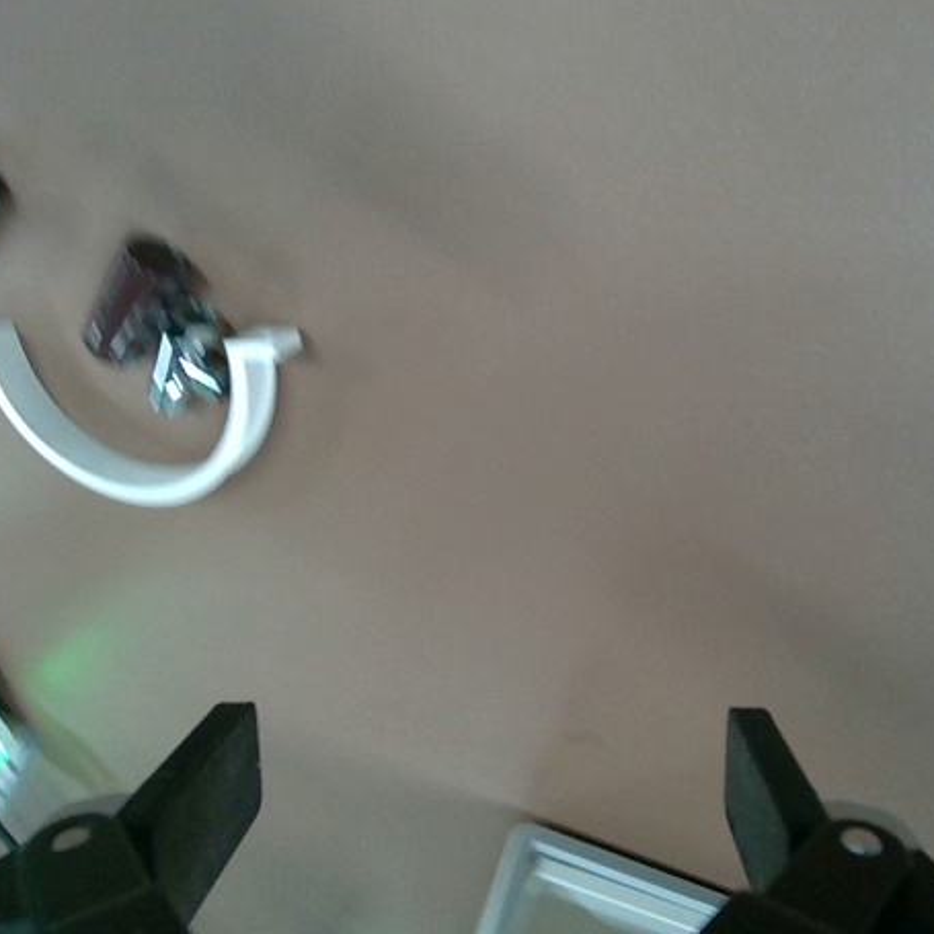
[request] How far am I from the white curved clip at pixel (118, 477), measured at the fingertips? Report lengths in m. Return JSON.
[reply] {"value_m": 0.347}
